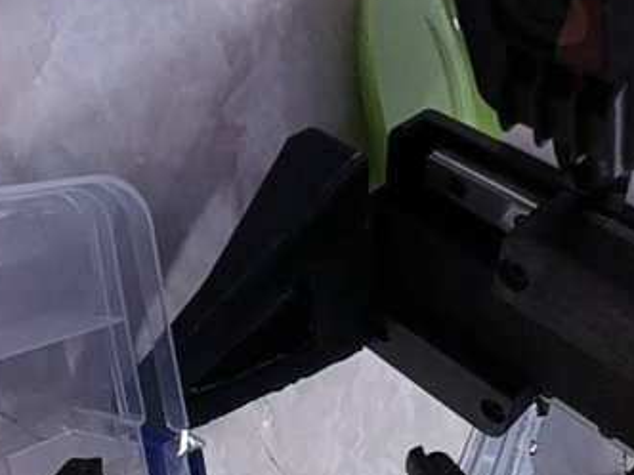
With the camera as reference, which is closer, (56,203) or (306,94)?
(56,203)

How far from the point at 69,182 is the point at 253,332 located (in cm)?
5.9

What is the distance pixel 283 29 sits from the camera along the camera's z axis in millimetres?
207

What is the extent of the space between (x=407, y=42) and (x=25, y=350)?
20.6 cm

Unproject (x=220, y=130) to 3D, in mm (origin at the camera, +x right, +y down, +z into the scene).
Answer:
(-26, -29, 178)

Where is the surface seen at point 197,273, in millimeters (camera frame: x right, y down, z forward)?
(-30, 9, 168)

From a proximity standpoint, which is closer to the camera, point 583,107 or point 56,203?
point 583,107

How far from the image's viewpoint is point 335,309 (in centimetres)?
17.6

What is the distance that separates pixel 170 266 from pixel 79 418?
4.4 centimetres

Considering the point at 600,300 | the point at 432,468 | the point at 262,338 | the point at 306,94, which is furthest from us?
the point at 306,94

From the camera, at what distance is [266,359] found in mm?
169

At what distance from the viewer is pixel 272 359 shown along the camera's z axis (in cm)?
17.0

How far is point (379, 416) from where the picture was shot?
9.68 inches

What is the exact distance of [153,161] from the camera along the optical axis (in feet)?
0.511

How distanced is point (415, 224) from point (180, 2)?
0.083 metres

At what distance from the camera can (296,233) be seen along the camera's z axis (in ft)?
0.486

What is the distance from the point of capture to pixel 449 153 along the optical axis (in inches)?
6.34

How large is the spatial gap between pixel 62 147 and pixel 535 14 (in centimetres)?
9.6

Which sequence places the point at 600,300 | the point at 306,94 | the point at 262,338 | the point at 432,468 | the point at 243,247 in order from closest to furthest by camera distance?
the point at 432,468, the point at 600,300, the point at 243,247, the point at 262,338, the point at 306,94

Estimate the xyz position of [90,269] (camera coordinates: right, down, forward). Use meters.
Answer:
(-0.048, 0.008, 0.138)

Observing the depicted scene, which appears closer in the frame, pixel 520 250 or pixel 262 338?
pixel 520 250

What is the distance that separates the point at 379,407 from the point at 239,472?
0.082 meters

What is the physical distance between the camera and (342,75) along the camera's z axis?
0.778 feet
